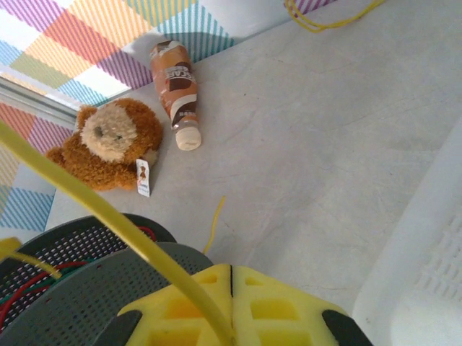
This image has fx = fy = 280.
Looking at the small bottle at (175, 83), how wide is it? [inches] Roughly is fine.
~2in
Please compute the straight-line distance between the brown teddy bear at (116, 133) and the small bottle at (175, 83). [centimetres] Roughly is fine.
~11cm
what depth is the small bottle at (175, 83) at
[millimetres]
~381mm
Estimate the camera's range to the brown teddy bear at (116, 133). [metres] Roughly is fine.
~0.39m
